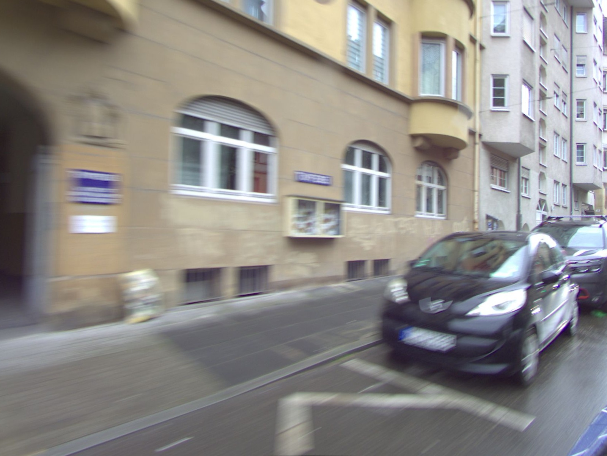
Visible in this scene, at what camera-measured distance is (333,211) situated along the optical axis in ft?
27.2

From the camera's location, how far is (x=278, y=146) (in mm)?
7374

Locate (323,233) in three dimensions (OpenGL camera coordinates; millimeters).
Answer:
(408, -107, -7826)

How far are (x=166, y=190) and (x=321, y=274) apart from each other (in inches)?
145

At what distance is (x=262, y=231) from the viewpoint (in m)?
7.01

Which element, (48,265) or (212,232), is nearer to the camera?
(48,265)

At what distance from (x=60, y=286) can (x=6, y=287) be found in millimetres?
3551

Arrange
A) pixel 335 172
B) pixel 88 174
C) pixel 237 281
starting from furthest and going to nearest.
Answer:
pixel 335 172 > pixel 237 281 > pixel 88 174

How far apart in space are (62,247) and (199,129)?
2761 mm

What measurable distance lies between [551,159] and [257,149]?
755 inches

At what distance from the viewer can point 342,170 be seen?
30.4 ft

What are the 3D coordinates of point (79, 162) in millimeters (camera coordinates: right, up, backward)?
(-2842, 806, -4840)

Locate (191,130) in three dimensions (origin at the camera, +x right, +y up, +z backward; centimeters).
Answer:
(-184, 154, -623)

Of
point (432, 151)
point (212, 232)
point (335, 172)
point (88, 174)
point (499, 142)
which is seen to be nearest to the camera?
point (88, 174)

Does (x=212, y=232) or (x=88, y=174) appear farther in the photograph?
(x=212, y=232)

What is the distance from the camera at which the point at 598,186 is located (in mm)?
25869

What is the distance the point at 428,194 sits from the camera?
1214cm

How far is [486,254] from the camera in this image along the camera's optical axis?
5.42 metres

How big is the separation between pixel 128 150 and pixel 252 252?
8.52 feet

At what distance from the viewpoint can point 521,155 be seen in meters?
16.4

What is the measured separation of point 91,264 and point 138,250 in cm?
68

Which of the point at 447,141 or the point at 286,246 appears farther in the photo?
the point at 447,141

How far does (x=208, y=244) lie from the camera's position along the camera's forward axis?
20.5ft
